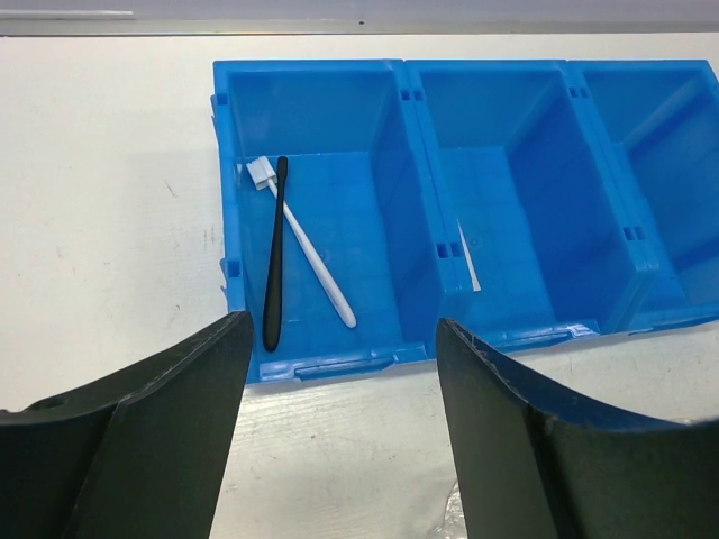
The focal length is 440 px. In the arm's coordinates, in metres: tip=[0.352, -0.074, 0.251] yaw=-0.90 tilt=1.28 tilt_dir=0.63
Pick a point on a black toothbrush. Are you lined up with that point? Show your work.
Black toothbrush: pixel (273, 294)
Going straight down, the gripper lands at: (309, 402)
Error right in the image ≈ -0.036 m
Error up in the image ≈ 0.085 m
Image right, in the arm's axes = (cos(yaw), sin(yaw)) = (cos(-0.90), sin(-0.90)) = (0.622, -0.783)
Image up, in the arm's axes = (-sin(yaw), cos(yaw)) = (0.783, 0.622)
Move = error right · image right + error up · image up = -0.036 · (0.622, -0.783) + 0.085 · (0.783, 0.622) = (0.044, 0.081) m
New position = tip + move = (0.352, -0.074) + (0.044, 0.081) = (0.396, 0.007) m
Distance to move = √(0.044² + 0.081²) = 0.092 m
Lined up (within 0.02 m)? 0.092 ≥ 0.02, so no
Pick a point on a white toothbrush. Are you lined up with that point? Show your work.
White toothbrush: pixel (261, 171)
Going straight down, the gripper lands at: (309, 402)
Error right in the image ≈ -0.058 m
Error up in the image ≈ 0.203 m
Image right, in the arm's axes = (cos(yaw), sin(yaw)) = (cos(-0.90), sin(-0.90)) = (0.622, -0.783)
Image up, in the arm's axes = (-sin(yaw), cos(yaw)) = (0.783, 0.622)
Move = error right · image right + error up · image up = -0.058 · (0.622, -0.783) + 0.203 · (0.783, 0.622) = (0.123, 0.172) m
New position = tip + move = (0.352, -0.074) + (0.123, 0.172) = (0.475, 0.098) m
Distance to move = √(0.123² + 0.172²) = 0.211 m
Lined up (within 0.02 m)? 0.211 ≥ 0.02, so no
